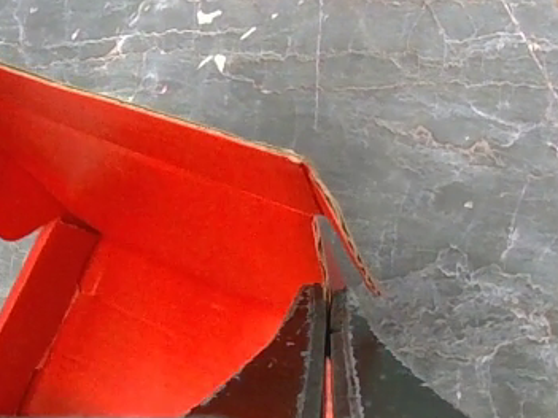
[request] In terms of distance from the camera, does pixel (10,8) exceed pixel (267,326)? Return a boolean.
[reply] True
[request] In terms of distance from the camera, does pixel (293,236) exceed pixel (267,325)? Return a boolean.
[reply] False
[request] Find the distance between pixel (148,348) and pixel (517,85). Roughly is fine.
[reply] Around 17 cm
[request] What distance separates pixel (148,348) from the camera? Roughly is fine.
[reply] Around 25 cm
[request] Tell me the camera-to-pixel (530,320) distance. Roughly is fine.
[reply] Around 22 cm
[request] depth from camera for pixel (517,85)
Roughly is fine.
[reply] Around 25 cm
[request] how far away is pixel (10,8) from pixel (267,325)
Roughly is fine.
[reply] Around 21 cm
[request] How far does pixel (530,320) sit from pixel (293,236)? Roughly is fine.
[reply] Around 11 cm
